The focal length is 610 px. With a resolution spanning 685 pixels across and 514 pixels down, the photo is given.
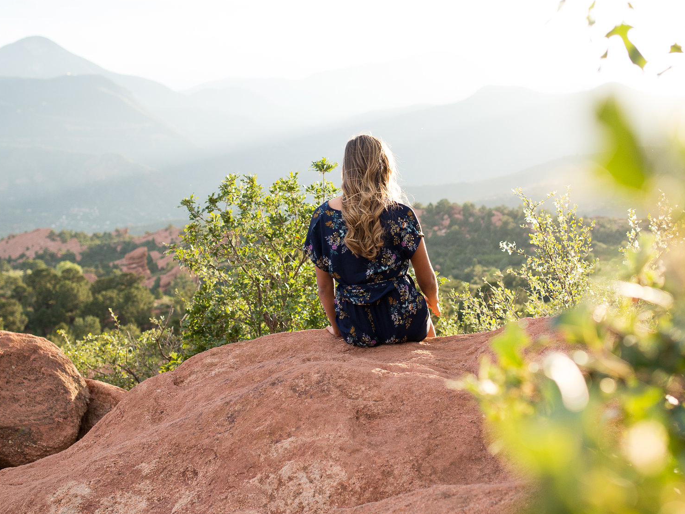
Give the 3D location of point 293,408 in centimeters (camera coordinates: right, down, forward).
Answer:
(-31, 98, 393)

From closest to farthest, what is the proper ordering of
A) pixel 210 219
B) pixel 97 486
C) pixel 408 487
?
1. pixel 408 487
2. pixel 97 486
3. pixel 210 219

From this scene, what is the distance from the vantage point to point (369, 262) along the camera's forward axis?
5217 millimetres

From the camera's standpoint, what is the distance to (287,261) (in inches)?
327

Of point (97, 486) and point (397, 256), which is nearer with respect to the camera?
point (97, 486)

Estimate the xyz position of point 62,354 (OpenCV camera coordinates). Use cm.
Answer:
(-304, 107, 677)

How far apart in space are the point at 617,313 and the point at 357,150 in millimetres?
3758

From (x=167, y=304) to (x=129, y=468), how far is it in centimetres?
2871

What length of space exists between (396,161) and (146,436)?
2880mm

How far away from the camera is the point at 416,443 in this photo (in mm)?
3475

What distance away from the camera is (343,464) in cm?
341

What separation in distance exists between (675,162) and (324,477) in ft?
10.1

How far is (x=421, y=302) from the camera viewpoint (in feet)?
17.6

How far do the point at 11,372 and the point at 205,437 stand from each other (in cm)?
325

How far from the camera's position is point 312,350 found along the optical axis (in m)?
5.32

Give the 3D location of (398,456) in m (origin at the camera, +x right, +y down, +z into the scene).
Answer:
(0.32, 1.12, 3.40)

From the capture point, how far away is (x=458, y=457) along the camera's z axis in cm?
331

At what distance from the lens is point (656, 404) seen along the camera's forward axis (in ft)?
2.84

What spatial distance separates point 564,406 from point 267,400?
364cm

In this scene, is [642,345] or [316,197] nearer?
[642,345]

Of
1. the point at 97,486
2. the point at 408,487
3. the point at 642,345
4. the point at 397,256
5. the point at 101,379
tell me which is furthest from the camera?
the point at 101,379

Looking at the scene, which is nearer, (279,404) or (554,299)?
(279,404)

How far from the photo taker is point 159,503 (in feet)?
11.8
